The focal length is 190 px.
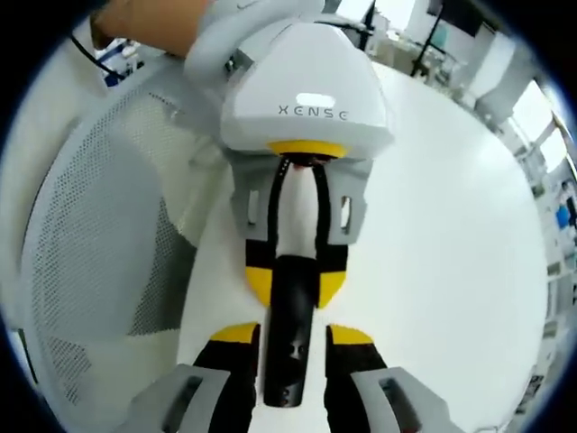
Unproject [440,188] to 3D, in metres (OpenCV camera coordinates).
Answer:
(0.240, -0.066, 0.229)

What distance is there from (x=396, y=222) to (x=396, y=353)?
0.513ft

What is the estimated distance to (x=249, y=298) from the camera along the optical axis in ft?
0.58

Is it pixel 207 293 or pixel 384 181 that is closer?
pixel 207 293

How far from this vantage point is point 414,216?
0.693ft

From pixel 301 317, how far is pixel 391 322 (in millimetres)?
104

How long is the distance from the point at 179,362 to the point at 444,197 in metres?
0.42

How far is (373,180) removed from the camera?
8.84 inches

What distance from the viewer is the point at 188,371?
4.9 centimetres

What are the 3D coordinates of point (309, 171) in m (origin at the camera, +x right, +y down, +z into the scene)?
(0.025, -0.071, 0.224)

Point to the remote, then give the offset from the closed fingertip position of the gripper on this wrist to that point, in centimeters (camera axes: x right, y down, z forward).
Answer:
(293, 329), offset (-0.8, 3.2, 2.4)

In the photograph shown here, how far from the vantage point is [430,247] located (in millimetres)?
198

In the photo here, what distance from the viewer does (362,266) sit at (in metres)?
0.19

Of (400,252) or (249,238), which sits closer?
(249,238)

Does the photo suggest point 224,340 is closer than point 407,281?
Yes

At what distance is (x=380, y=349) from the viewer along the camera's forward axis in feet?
0.53

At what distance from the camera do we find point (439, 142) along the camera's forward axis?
26.9 centimetres

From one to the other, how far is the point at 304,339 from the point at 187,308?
4.79 inches
